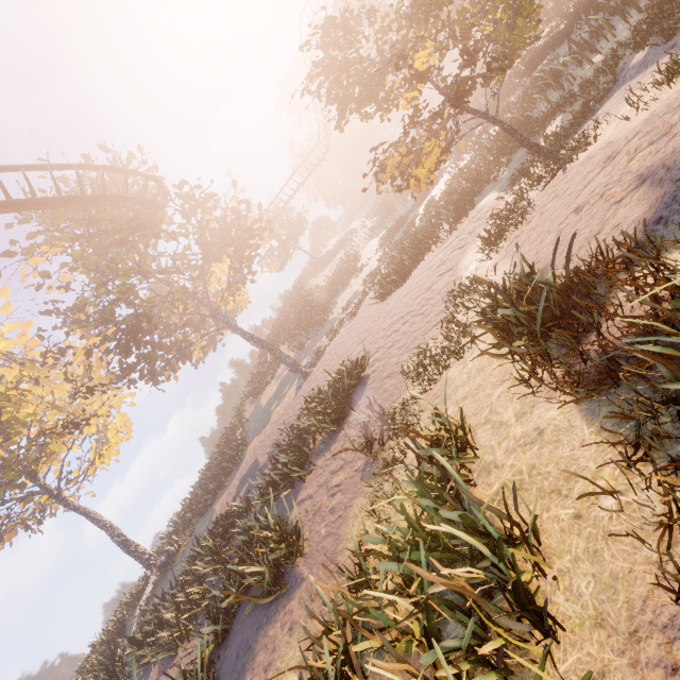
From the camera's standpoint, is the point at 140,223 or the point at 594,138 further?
the point at 140,223

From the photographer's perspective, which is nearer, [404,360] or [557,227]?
[557,227]

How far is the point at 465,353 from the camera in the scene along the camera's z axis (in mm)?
8086

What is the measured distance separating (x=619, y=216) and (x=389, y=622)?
23.0 feet

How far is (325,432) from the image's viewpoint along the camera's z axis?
12000mm

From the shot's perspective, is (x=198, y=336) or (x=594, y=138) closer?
(x=594, y=138)

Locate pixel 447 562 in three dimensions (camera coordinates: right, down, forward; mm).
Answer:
(1440, 2972, 4539)

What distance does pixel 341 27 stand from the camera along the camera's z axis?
805cm

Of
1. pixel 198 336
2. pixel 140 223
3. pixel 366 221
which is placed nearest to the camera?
pixel 140 223

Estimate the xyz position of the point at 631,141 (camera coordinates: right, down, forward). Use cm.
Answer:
(587, -399, 685)

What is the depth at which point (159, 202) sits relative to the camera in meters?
19.7

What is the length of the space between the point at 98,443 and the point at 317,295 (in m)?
22.5

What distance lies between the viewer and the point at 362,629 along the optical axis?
4215mm

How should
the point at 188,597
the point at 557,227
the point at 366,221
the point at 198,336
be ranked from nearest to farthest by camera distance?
the point at 557,227 < the point at 188,597 < the point at 198,336 < the point at 366,221

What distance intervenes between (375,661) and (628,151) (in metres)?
9.32

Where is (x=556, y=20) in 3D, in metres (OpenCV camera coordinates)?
(15.95, -23.55, 25.08)

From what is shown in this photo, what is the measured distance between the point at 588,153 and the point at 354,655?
37.6 ft

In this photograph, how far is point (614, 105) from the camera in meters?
8.80

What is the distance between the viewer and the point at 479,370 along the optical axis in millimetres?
6988

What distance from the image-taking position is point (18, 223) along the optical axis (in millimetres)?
16453

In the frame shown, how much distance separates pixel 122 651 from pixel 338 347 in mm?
18734

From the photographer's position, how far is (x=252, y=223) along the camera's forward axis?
24547 mm

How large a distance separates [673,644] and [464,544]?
7.89 ft
